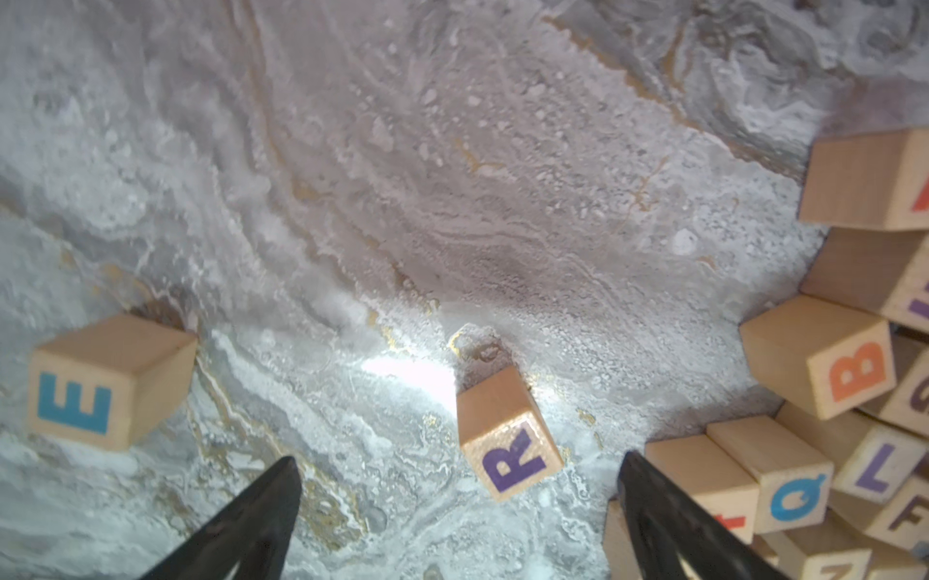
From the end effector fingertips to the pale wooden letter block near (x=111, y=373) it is 4.4 inches.
